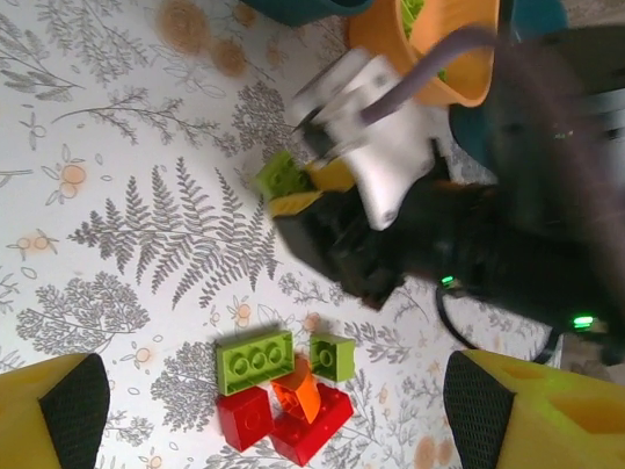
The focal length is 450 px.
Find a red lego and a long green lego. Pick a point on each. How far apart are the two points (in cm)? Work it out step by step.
Red lego: pixel (246, 418), depth ≈ 31.0 cm
Long green lego: pixel (256, 360), depth ≈ 33.8 cm
Gap in the image plane ≈ 3.2 cm
Depth gap = 33.8 - 31.0 = 2.8 cm
Straight-line distance = √(gap in the image plane² + depth gap²) = √(3.2² + 2.8²) = 4.3 cm
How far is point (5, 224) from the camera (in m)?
0.24
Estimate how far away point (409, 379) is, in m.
0.47
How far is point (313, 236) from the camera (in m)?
0.26
